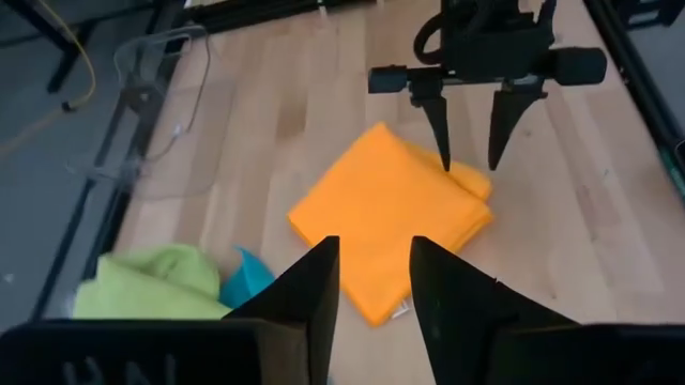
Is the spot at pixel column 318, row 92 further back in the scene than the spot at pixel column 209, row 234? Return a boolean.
True
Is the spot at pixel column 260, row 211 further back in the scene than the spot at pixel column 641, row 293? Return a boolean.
True
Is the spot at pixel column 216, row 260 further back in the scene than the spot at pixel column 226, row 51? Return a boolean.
False
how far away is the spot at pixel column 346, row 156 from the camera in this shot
45.4 cm or so.
